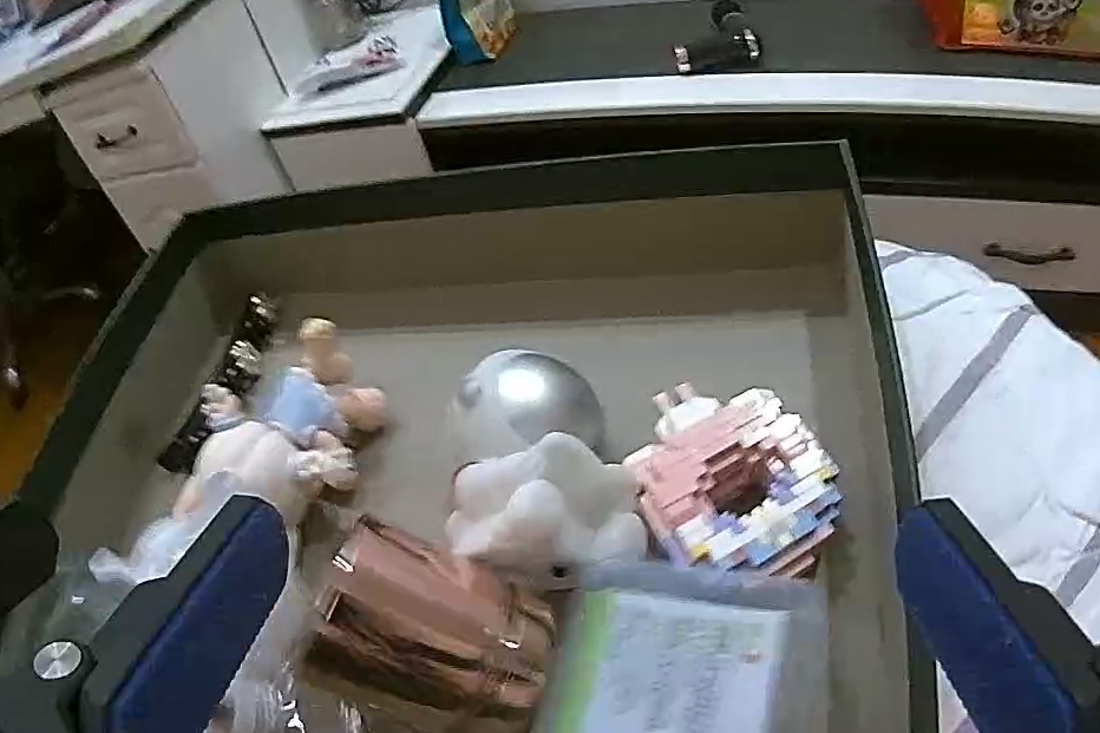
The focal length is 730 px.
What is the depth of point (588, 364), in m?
0.26
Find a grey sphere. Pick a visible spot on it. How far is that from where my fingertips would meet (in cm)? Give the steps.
Where the fingertips would meet: pixel (593, 501), depth ≈ 12.9 cm
Grey sphere: pixel (518, 398), depth ≈ 19.2 cm
Ahead = object depth - fingertip depth = 19.2 - 12.9 = 6.3 cm
Right of the fingertips ≈ -1.9 cm
Down from the fingertips ≈ -1.0 cm
Distance = sqrt(ahead^2 + right^2 + down^2) = sqrt(6.3^2 + (-1.9)^2 + (-1.0)^2) = 6.7 cm
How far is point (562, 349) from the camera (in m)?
0.26
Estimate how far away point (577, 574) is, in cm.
16.9
